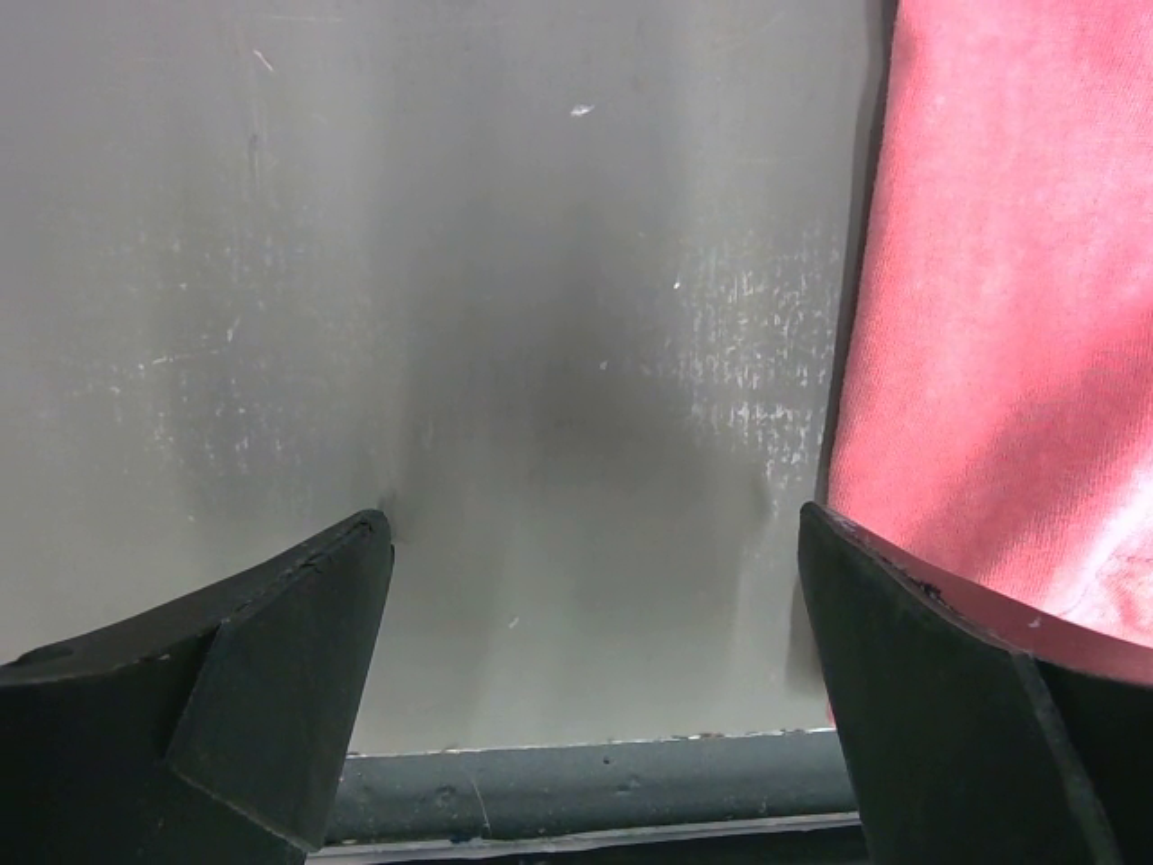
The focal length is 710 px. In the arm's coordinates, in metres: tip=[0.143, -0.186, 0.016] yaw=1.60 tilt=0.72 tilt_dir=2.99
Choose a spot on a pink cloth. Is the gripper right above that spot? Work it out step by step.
Pink cloth: pixel (995, 449)
Spot straight below the gripper: (584, 513)
Gap right in the image ≈ 0.089 m
Gap up in the image ≈ 0.014 m
Image right, in the arm's axes = (cos(yaw), sin(yaw)) = (cos(1.60), sin(1.60)) = (-0.029, 1.000)
Image up, in the arm's axes = (-sin(yaw), cos(yaw)) = (-1.000, -0.029)
Move = gap right × image right + gap up × image up = 0.089 × (-0.029, 1.000) + 0.014 × (-1.000, -0.029) = (-0.017, 0.089) m
Target = tip + move = (0.143, -0.186) + (-0.017, 0.089) = (0.126, -0.097) m
Distance to move = √((-0.017)² + 0.089²) = 0.091 m
Lined up (within 0.02 m)? 0.091 ≥ 0.02, so no
